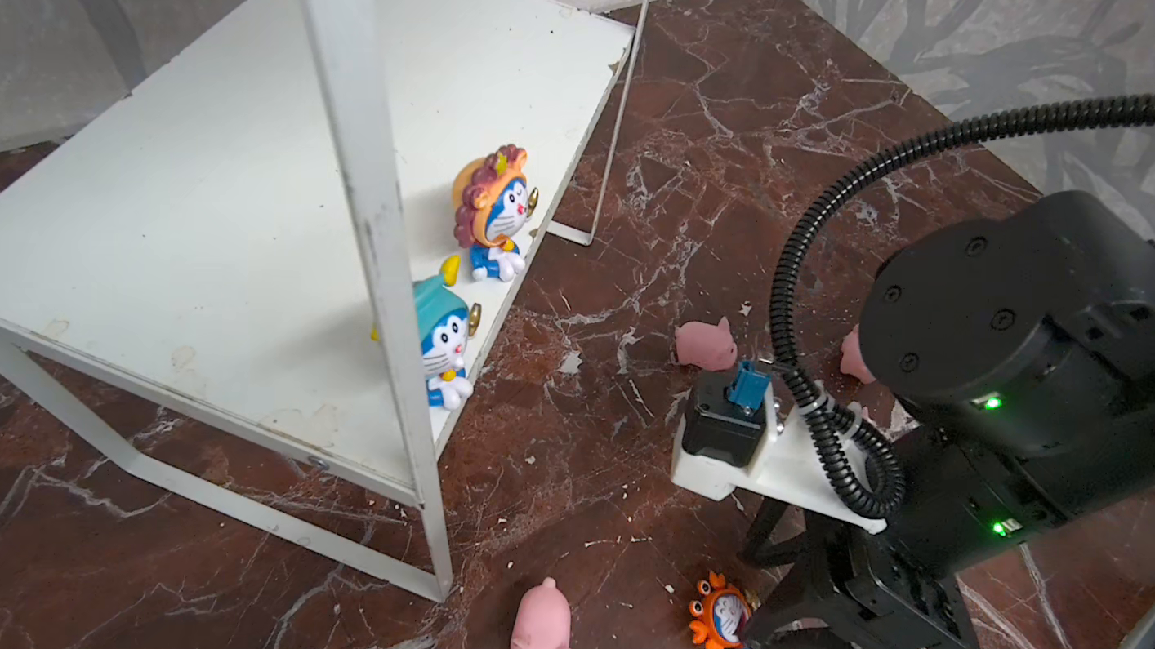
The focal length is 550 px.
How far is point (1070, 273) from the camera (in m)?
0.15
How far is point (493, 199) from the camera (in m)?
0.19
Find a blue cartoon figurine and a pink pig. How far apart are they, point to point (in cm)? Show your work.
Blue cartoon figurine: pixel (493, 198), depth ≈ 19.2 cm
Pink pig: pixel (542, 630), depth ≈ 29.2 cm
Difference in the image plane ≈ 18.4 cm
Depth difference = 29.2 - 19.2 = 10.0 cm
Straight-line distance = √(difference in the image plane² + depth difference²) = √(18.4² + 10.0²) = 20.9 cm
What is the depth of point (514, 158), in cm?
19.6
